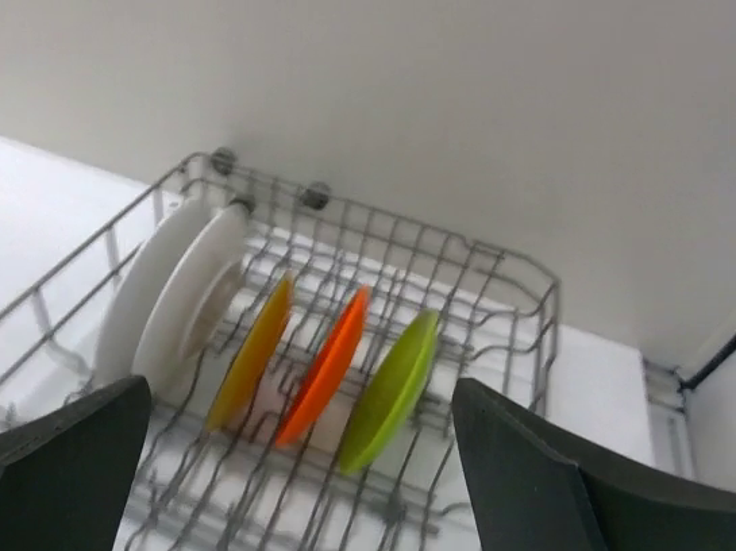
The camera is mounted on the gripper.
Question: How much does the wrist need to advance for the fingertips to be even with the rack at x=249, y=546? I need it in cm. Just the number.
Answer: 4.5

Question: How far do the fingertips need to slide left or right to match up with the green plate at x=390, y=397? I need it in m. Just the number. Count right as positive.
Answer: 0.056

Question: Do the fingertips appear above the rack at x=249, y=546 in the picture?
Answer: yes

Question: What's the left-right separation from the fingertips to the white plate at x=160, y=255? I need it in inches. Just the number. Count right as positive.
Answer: -4.3

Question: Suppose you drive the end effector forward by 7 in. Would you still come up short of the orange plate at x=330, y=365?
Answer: no

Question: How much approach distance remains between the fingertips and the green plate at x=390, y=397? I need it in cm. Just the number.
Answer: 12.3

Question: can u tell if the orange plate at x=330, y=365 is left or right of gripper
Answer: right

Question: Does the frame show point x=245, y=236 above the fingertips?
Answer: yes

